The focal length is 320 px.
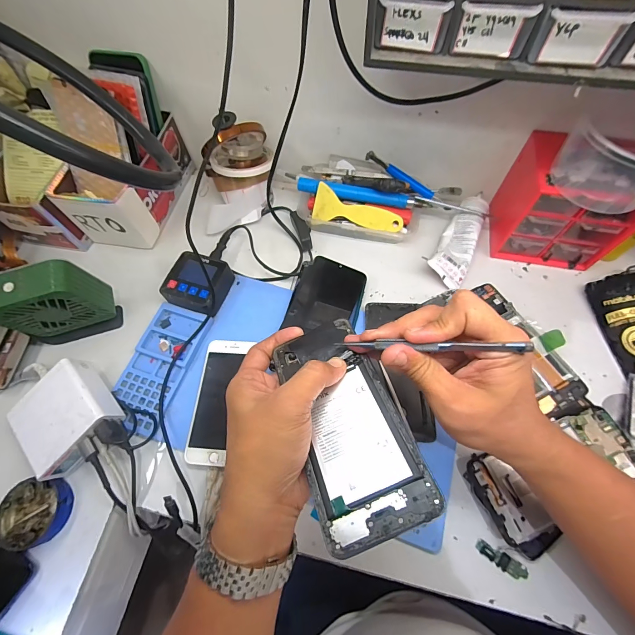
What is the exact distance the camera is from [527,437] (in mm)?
217

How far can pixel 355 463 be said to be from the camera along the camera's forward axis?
21.8 centimetres

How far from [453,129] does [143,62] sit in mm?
403

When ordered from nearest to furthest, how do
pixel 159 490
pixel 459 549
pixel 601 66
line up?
pixel 601 66 → pixel 459 549 → pixel 159 490

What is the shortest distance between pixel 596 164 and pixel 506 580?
0.427m

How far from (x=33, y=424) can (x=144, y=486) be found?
131 millimetres

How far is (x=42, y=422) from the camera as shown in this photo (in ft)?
1.093

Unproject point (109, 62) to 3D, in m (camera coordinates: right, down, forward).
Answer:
(-0.268, -0.329, 0.417)

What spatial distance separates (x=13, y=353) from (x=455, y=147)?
624 millimetres

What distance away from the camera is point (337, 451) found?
0.737ft

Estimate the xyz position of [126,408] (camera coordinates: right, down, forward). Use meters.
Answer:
(-0.210, 0.100, 0.357)

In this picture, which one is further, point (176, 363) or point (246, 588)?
point (176, 363)

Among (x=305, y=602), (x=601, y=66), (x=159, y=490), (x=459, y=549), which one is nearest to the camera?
(x=601, y=66)

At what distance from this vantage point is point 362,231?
0.456 meters

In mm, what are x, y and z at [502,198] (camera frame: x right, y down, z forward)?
(259, -167, 454)

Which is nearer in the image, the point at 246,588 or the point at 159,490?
the point at 246,588

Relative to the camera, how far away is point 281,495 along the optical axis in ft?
0.688

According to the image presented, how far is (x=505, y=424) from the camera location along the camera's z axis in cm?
21.3

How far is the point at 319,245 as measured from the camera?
1.550 ft

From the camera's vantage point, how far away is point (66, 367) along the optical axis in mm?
345

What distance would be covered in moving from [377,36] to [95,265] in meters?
0.479

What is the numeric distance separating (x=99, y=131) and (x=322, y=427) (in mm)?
420
